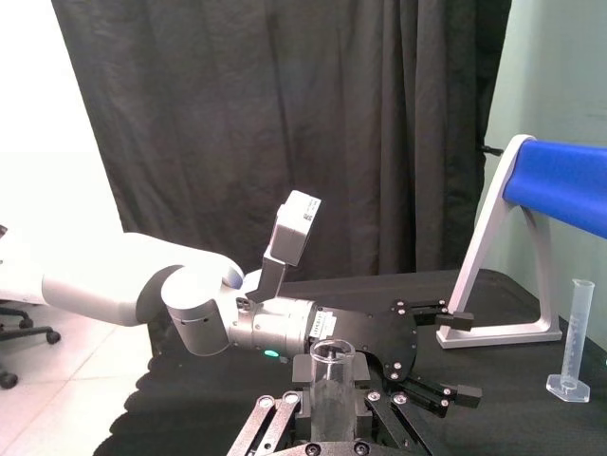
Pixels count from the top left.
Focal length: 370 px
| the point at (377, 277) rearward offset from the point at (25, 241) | 0.329 meters |
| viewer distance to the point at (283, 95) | 1.108 meters |
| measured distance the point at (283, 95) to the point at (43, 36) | 0.911 meters |
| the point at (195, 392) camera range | 0.461 meters |
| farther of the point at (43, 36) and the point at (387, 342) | the point at (43, 36) |
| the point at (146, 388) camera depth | 0.476 meters |
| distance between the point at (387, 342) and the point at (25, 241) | 0.391 meters |
